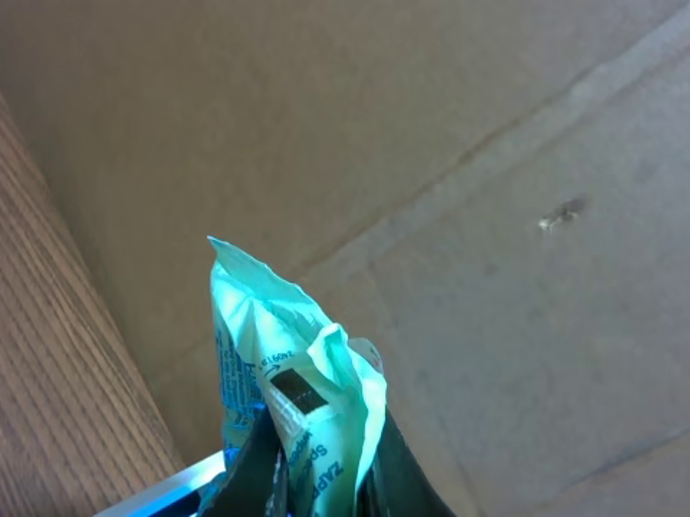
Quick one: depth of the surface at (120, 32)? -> 0.289 meters
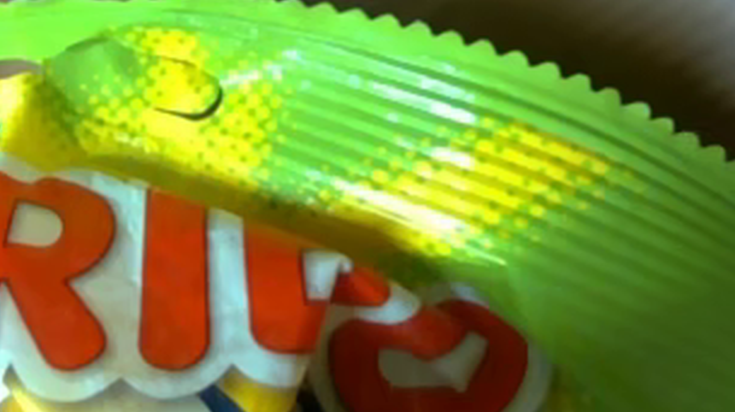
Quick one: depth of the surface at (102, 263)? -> 0.072 meters
